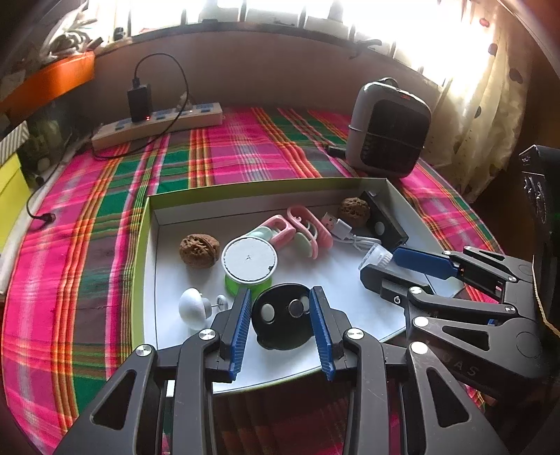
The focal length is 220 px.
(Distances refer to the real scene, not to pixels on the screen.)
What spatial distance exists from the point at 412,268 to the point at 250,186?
5.99 inches

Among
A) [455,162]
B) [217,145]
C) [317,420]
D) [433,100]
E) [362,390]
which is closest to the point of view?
[362,390]

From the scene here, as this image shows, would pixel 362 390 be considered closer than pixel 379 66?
Yes

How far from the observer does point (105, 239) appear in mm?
157

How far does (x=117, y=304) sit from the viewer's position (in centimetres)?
12.4

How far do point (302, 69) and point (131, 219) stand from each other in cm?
49.5

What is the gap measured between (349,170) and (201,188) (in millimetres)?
209

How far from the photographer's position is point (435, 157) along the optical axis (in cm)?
60.4

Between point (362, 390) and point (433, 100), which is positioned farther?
point (433, 100)

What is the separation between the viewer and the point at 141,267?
118mm

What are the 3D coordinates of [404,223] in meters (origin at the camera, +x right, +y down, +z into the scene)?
(0.131, -0.015, 0.200)

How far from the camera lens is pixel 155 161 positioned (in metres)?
0.245

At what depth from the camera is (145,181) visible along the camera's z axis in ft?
0.705

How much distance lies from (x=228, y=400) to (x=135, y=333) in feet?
0.220

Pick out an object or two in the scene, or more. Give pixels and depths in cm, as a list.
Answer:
- black disc [280, 320]: 11.6 cm

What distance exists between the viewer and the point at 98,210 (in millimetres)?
177

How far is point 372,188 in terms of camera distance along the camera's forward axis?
0.719 feet

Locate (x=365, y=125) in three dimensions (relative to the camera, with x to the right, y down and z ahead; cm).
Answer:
(10.9, -14.4, 23.3)
